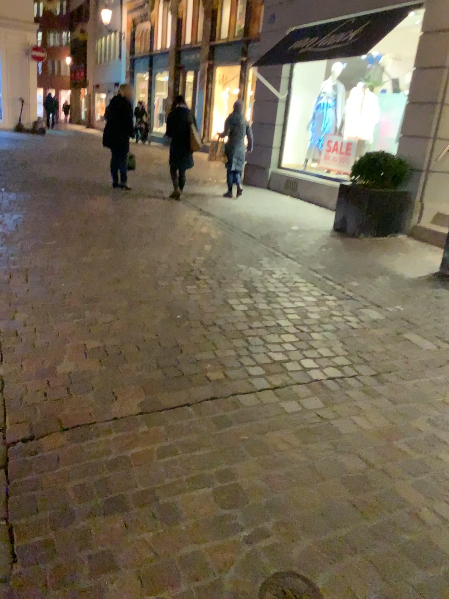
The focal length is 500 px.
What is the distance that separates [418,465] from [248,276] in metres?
2.43

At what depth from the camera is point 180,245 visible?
4.86 metres

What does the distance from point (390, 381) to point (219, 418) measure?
3.47ft

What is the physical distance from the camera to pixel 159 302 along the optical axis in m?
3.43

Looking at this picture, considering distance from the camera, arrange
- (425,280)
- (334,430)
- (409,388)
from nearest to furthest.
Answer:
(334,430)
(409,388)
(425,280)

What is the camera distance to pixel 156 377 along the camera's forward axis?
249 cm

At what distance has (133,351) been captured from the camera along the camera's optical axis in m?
2.72

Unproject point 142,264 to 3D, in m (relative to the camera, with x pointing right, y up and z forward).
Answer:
(-0.68, 0.24, 4.18)

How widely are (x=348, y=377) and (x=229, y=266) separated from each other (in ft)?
6.38

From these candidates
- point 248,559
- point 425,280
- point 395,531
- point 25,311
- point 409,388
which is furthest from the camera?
point 425,280

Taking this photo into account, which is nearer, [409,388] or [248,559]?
[248,559]

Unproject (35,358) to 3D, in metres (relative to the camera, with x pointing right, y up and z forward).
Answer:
(-0.98, -0.34, 2.59)

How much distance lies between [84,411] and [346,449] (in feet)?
3.71

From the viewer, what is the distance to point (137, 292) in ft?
11.7

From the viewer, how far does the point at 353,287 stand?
14.1 ft

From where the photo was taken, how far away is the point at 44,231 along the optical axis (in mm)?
4902

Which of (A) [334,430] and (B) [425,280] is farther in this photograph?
(B) [425,280]

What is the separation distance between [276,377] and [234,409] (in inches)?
15.9

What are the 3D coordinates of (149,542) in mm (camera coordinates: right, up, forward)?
(-231, -779, 1549)

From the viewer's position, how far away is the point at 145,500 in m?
1.71

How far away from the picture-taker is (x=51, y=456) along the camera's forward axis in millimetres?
1897

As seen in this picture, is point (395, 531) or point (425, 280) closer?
point (395, 531)

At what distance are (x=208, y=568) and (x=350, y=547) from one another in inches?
18.5
